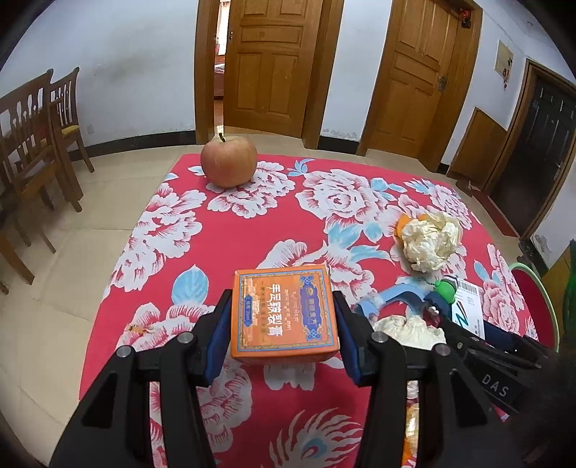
Give the depth of the spot at (372,194) relative to the camera. A rough figure will do.
Looks like 12 inches.
the camera and the spot at (204,319) less than 2.3 inches apart? Return a boolean.
False
Checking: how far is the spot at (147,266) from the spot at (462,139)? A rough figure will do.
About 103 inches apart.
